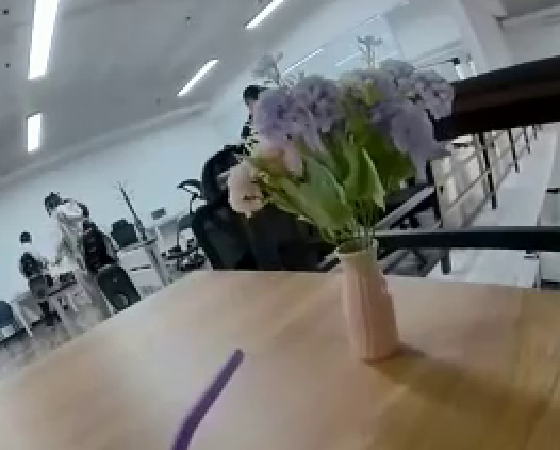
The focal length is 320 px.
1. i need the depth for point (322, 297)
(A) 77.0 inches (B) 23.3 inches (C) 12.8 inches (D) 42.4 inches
B
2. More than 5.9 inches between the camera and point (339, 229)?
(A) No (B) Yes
B
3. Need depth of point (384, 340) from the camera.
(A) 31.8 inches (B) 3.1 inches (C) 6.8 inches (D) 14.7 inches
D
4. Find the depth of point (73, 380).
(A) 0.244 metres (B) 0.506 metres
B
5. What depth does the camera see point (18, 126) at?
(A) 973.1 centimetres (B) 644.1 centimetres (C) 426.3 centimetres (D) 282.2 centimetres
C
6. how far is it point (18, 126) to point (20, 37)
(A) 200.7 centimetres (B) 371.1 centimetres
A
